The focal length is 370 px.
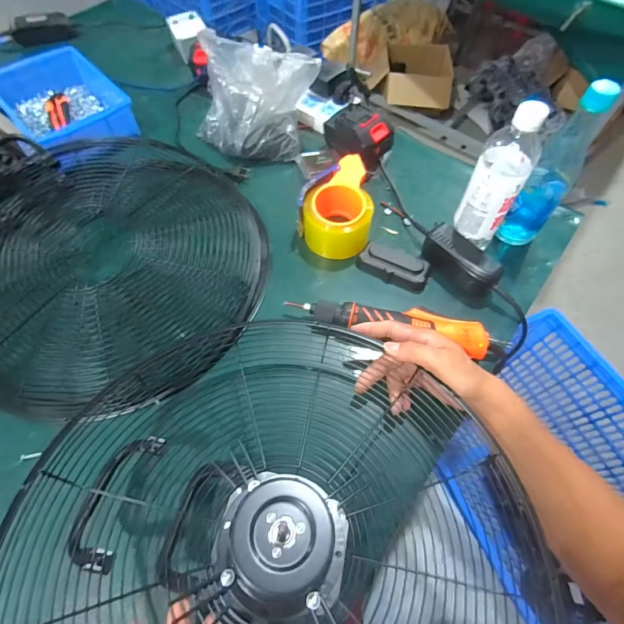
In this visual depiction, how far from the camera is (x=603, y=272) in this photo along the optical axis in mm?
1444

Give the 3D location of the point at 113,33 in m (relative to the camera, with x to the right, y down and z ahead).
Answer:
(-0.461, -0.646, 0.863)

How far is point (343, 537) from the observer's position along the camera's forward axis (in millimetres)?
342

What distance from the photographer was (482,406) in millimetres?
410

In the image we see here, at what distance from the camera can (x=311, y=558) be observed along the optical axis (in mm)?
305

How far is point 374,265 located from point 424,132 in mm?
1618

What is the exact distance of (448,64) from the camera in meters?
1.93

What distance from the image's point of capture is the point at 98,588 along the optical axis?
1.184 ft

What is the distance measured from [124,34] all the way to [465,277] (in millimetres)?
950

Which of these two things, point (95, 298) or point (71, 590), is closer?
point (71, 590)

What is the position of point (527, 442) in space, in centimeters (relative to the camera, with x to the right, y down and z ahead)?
(23.0, 13.9, 39.7)

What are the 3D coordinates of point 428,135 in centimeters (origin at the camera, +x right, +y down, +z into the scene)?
(58.2, -87.9, 185.2)

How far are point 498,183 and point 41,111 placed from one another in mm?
817

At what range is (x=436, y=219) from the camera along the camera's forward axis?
2.092 ft

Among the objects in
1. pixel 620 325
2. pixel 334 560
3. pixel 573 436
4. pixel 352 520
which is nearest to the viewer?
pixel 334 560

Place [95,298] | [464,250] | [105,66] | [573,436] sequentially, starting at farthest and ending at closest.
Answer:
[573,436] > [105,66] > [464,250] > [95,298]

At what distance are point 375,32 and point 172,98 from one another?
5.647 ft

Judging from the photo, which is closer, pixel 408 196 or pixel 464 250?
pixel 464 250

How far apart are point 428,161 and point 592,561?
0.61 m

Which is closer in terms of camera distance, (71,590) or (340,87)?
(71,590)

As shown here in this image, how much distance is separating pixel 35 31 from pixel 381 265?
93.5 centimetres

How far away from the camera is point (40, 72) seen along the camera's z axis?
0.71 meters

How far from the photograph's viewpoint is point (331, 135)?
67.0 cm
